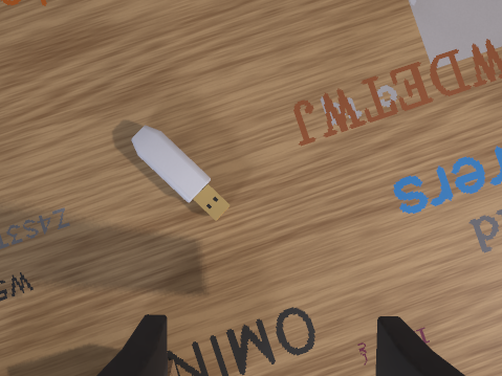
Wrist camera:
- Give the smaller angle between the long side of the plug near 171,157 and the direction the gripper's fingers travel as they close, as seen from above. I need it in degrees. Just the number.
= 43
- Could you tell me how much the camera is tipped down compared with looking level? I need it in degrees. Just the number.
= 86
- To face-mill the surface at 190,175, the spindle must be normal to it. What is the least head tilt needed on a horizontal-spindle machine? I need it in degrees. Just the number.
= 90
